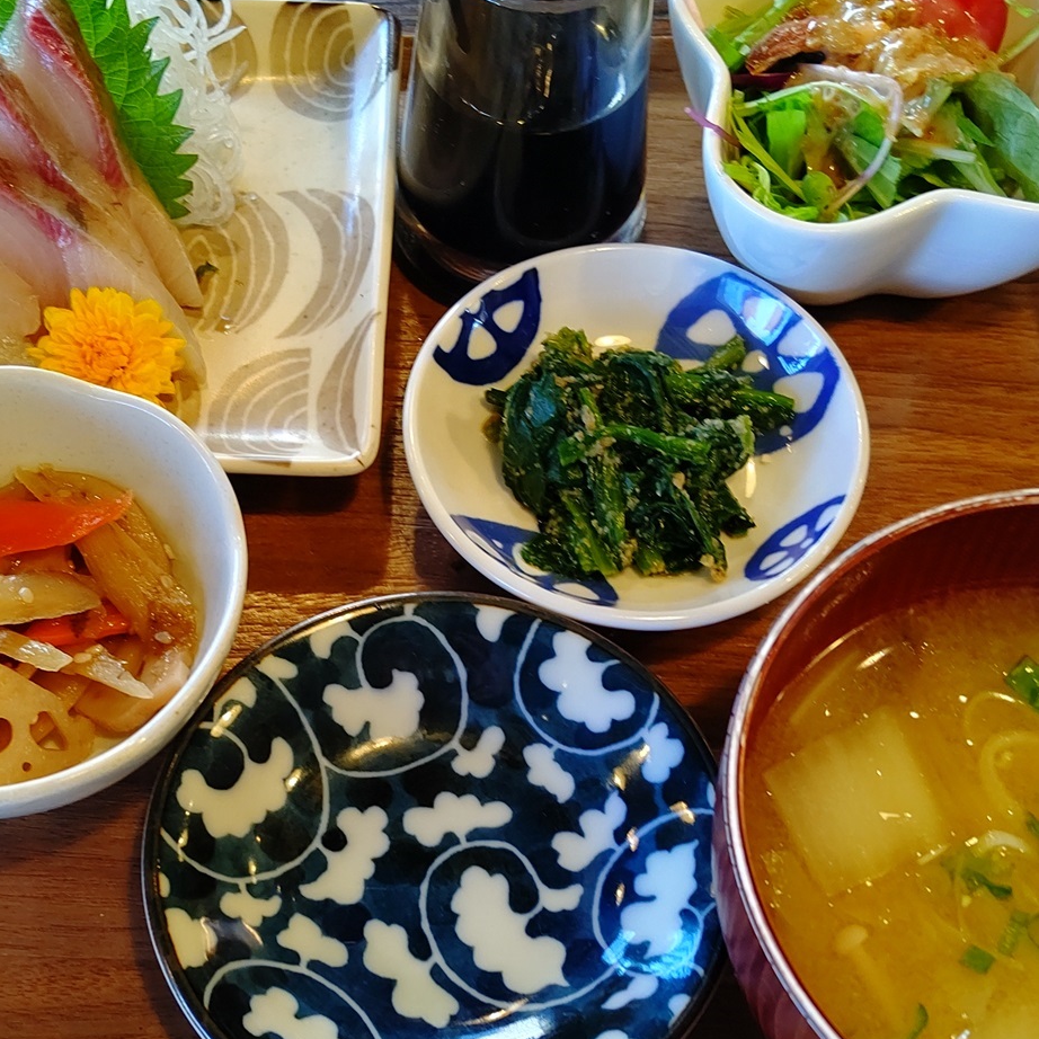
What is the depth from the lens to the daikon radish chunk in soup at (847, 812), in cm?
31.0
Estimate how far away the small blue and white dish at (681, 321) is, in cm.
38.7
